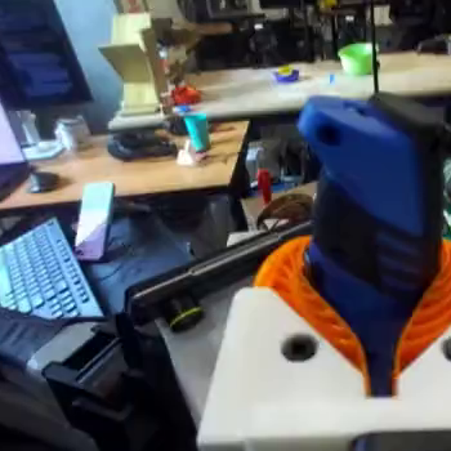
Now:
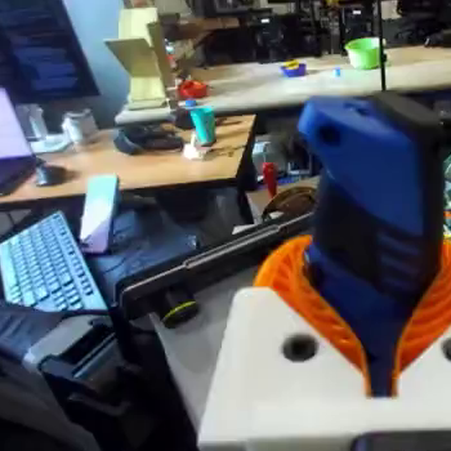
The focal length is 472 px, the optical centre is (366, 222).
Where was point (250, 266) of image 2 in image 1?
[247, 273]
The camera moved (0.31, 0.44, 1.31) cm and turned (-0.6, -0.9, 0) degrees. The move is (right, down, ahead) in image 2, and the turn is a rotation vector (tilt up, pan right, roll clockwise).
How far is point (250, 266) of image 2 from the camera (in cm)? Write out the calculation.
Match in image 1: (247, 273)
Lens distortion: small
With the camera's turn undone = (247, 273) rotated by (0.6, 0.9, 0) degrees = (255, 268)
Disparity in x = 255 - 250 = 5 px, too small to triangulate
Depth: about 53.2 cm
